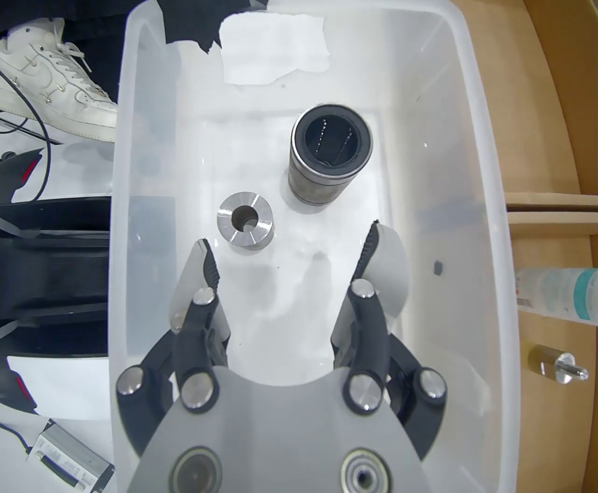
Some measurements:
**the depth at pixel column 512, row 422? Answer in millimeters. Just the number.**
94

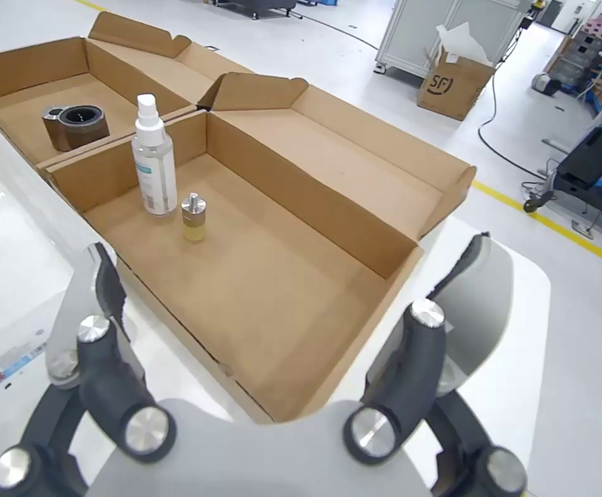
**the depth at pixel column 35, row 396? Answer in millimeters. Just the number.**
220

